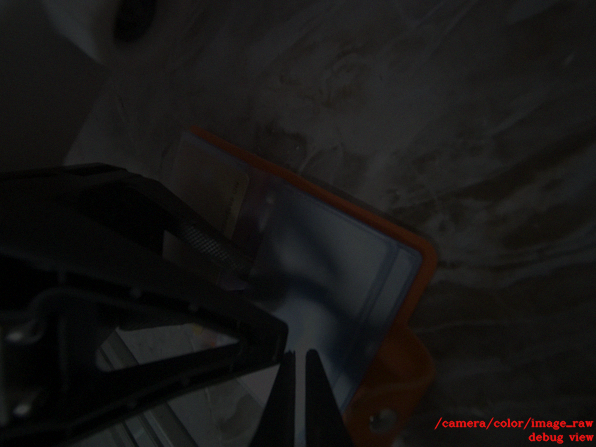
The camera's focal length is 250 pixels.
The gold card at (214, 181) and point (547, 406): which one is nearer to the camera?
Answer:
point (547, 406)
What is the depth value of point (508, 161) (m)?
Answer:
approximately 0.076 meters
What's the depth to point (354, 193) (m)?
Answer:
approximately 0.103 meters
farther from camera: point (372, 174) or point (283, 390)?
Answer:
point (372, 174)
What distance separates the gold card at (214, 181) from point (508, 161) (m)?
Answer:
approximately 0.119 meters
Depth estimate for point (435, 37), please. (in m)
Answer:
approximately 0.086 meters
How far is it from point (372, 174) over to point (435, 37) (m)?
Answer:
approximately 0.048 meters
